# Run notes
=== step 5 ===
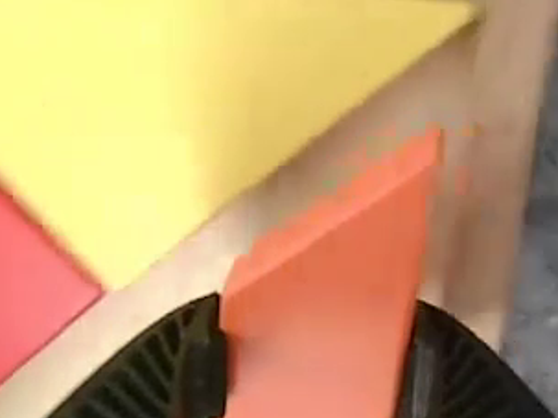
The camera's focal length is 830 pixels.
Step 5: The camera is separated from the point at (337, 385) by 114 millimetres.
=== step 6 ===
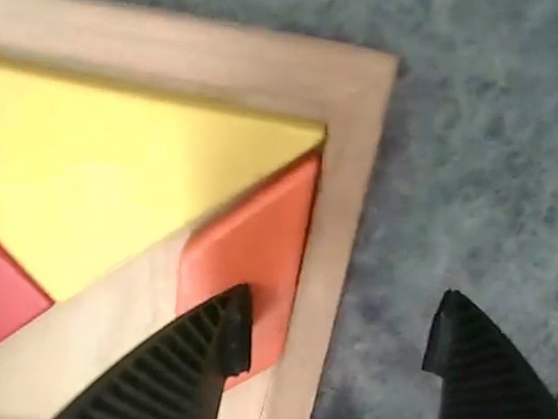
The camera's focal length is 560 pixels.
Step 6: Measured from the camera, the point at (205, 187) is 108 millimetres away.
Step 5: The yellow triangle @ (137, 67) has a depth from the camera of 121 millimetres.
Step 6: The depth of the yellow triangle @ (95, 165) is 107 millimetres.
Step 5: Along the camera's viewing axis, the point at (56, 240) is 134 millimetres out.
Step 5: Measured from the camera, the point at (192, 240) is 140 millimetres away.
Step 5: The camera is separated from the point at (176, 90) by 122 millimetres.
